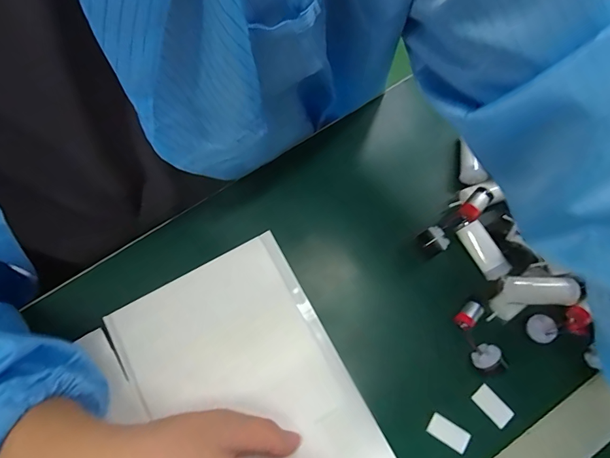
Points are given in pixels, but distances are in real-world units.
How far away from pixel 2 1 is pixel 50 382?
209 millimetres

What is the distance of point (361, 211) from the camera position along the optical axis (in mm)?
397

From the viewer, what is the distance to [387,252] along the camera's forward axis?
0.384 m

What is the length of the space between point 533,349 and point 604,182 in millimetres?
192

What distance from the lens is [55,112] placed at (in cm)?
19.4

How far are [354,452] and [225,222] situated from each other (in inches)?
9.15

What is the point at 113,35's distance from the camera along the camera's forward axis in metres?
0.160

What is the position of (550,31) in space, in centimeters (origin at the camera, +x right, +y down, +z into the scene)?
(8.9, -7.2, 15.3)

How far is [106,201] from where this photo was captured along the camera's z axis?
0.920ft

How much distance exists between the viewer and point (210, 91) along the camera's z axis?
0.208 meters

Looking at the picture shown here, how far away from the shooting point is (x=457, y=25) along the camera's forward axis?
0.593 feet

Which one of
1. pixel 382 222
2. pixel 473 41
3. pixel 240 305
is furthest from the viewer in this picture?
pixel 382 222

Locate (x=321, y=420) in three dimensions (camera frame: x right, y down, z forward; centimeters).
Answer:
(1.2, 14.2, 29.7)

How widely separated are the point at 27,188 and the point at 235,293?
0.541ft

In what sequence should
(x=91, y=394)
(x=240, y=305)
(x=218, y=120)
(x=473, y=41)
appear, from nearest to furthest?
1. (x=473, y=41)
2. (x=218, y=120)
3. (x=91, y=394)
4. (x=240, y=305)

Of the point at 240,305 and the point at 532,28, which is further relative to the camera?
the point at 240,305

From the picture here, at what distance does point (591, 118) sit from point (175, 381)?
302 millimetres

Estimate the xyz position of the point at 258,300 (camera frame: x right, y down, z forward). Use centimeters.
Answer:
(-3.9, 5.9, 32.9)

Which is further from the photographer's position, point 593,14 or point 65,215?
point 65,215

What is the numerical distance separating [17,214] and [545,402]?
392 millimetres

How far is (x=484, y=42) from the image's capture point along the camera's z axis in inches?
6.75

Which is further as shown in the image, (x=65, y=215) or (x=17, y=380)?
(x=65, y=215)

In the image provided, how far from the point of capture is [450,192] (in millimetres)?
368
